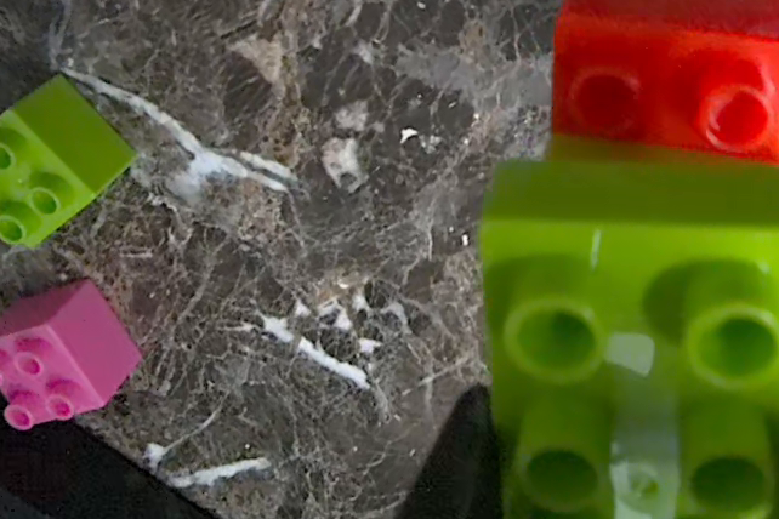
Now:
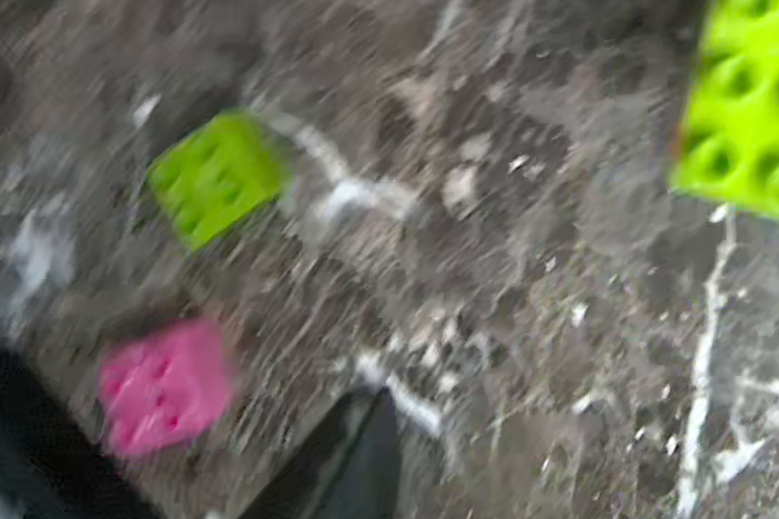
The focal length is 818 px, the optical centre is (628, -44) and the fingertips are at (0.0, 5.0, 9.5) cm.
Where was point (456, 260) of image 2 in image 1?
[354, 233]
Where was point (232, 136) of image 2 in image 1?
[31, 135]
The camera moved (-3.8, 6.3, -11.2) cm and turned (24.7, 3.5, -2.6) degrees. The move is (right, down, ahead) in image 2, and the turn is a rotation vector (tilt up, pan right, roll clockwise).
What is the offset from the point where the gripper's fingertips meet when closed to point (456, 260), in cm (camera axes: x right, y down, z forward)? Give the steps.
In image 1: (354, 233)
Lens distortion: small
Corrected for the turn = (354, 233) rotated by (-24.7, -3.5, 2.6) degrees = (176, 726)
Shift in y = 726 - 260 = 466 px
Pixels from centre = 726 - (-44) = 770 px
Depth = (focal length · move down - pixels from centre · move ahead) / shift = (818 · 6.3 - 770 · (-11.2)) / 466 = (5153.4 - (-8624)) / 466 = 13777.4 / 466 = 29.6 cm
Right of the camera ≈ -6.2 cm
Down from the camera ≈ 10.3 cm
From the fingertips = (right, down, depth) - fingertips = (-6.2, 10.3, 29.6) - (0.0, 5.0, 9.5) = (-6.2, 5.3, 20.1) cm
Between the fingers? no
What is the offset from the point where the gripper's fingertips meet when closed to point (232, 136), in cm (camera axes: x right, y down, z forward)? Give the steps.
In image 1: (31, 135)
Lens distortion: small
Corrected for the turn = (31, 135) rotated by (-24.7, -3.5, 2.6) degrees = (-216, 558)
Shift in x = -216 - 232 = -448 px
Pixels from centre = -216 - 628 = -844 px
Depth = (focal length · move right - pixels from centre · move ahead) / shift = (818 · (-3.8) - (-844) · (-11.2)) / (-448) = (-3108.4 - 9452.8) / (-448) = -12561.2 / (-448) = 28.0 cm
Right of the camera ≈ -13.6 cm
Down from the camera ≈ 5.8 cm
From the fingertips = (right, down, depth) - fingertips = (-13.6, 5.8, 28.0) - (0.0, 5.0, 9.5) = (-13.6, 0.8, 18.5) cm
Between the fingers? no
